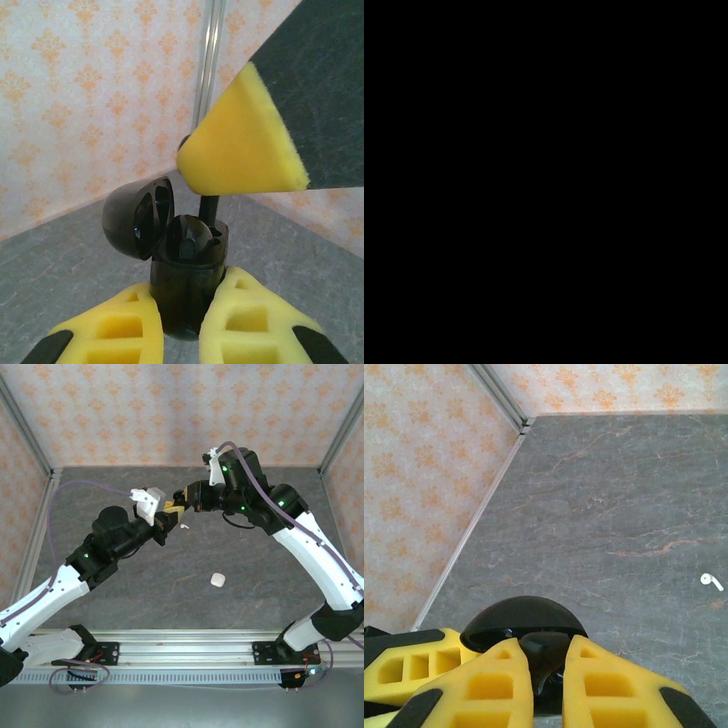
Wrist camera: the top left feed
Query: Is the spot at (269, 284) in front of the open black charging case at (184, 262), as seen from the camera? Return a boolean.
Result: False
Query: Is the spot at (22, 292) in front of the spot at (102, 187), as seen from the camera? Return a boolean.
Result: True
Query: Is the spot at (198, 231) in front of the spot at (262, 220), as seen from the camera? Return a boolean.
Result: True
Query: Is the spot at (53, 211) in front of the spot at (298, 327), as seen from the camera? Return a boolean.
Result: False
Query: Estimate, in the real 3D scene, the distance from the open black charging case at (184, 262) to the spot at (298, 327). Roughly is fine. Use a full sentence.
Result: The Euclidean distance from the open black charging case at (184, 262) to the spot at (298, 327) measures 1 inch.
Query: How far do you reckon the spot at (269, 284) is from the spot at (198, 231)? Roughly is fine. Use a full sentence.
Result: The spot at (269, 284) and the spot at (198, 231) are 21 inches apart.
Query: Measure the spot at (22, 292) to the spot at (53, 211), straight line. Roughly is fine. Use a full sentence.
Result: A straight line from the spot at (22, 292) to the spot at (53, 211) would be 8 inches long.
